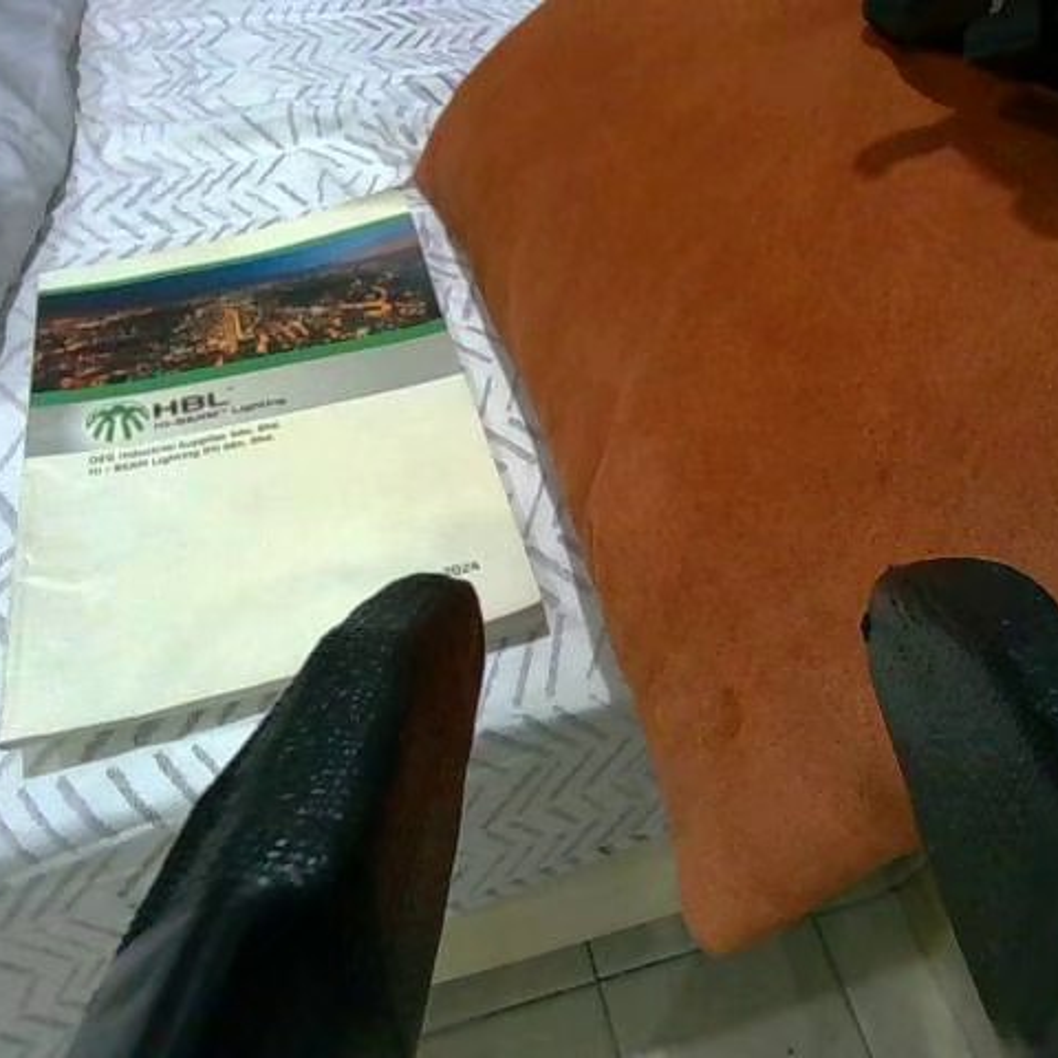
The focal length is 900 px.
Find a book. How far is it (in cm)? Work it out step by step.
Location: (254, 446)
Edge pixels: (20, 511), (474, 411)
Apparent size = sqrt((474 - 20)^2 + (511 - 411)^2) = 465 px
Physical size ≈ 20.0 cm
Depth = focal length * physical size / apparent size = 900 * 20.0 / 465 = 38.7 cm
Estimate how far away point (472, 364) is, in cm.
45.4
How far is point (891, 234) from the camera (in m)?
0.261
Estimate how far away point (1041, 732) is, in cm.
6.6
